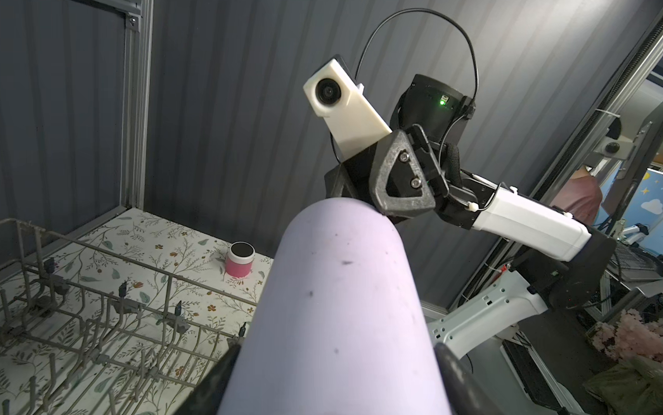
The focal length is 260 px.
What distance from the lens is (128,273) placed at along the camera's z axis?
0.551 meters

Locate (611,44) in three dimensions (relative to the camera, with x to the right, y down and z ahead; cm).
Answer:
(58.7, -31.9, 53.4)

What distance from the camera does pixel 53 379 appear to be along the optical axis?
368mm

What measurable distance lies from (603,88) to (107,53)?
41.87 inches

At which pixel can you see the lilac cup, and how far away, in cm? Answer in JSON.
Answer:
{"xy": [338, 319], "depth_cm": 6.7}

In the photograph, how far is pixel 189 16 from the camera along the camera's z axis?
0.569 m

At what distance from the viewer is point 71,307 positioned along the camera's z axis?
0.458 meters

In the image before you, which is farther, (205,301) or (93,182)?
(93,182)

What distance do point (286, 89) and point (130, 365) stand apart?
1.868ft

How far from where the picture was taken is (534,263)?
0.408 m

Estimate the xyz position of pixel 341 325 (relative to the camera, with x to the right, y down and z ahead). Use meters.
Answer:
(0.003, 0.028, 0.066)

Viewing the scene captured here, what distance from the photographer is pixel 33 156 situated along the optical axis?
0.477 metres

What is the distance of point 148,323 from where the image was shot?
481 millimetres

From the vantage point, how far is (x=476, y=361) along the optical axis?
0.086m

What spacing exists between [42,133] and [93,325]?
331 mm

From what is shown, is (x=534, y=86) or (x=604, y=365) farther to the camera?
(x=604, y=365)

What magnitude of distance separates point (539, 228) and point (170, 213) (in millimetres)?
863

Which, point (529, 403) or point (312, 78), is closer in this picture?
point (529, 403)
